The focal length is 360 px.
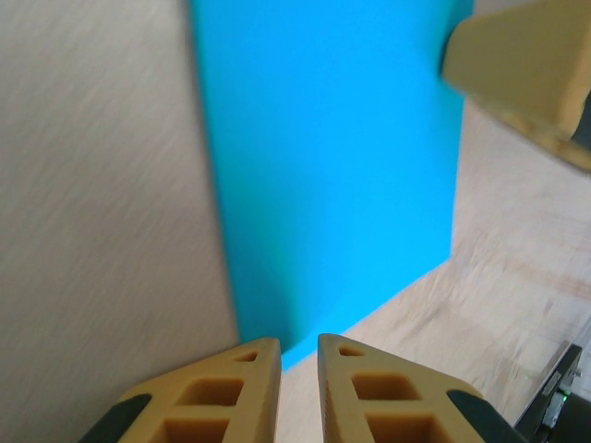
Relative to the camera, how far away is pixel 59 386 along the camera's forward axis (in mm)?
61

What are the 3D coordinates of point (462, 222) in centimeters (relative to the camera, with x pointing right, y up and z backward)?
(7.0, -0.2, -14.7)

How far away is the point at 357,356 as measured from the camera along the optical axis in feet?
0.253

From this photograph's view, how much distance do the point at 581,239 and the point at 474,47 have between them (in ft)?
0.990

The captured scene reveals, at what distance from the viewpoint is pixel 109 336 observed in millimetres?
65

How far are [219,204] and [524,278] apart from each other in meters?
0.232

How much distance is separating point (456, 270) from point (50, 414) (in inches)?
5.84

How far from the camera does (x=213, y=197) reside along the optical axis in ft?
0.233

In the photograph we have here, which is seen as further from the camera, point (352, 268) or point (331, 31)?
point (352, 268)

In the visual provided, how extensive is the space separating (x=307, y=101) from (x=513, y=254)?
0.178 m

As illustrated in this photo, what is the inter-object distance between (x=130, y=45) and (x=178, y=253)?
0.036 meters

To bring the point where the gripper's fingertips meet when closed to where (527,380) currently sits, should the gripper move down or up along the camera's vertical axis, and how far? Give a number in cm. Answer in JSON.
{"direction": "down", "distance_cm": 11.4}

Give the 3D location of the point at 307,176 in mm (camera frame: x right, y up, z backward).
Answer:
(4, 10, -86)

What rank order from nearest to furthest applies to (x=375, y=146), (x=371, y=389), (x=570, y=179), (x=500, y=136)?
(x=371, y=389)
(x=375, y=146)
(x=500, y=136)
(x=570, y=179)

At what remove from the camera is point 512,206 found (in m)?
0.180

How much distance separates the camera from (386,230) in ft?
0.370

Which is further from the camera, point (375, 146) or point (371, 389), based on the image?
point (375, 146)

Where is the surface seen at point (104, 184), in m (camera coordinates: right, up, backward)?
(-0.030, 0.006, -0.058)

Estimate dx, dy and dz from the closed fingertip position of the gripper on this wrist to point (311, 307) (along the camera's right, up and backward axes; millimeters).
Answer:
(5, 10, -5)

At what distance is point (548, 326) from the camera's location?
32.0cm

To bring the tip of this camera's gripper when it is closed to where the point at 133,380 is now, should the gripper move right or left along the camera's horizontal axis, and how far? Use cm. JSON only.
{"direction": "left", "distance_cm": 3.2}

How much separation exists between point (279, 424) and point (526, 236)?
0.598 feet

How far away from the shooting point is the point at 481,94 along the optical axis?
99 mm

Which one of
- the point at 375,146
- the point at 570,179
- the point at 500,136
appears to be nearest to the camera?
the point at 375,146

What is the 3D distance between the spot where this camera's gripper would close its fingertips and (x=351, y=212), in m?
0.040

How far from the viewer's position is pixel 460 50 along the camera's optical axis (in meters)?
0.103

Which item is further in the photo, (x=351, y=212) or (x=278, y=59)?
(x=351, y=212)
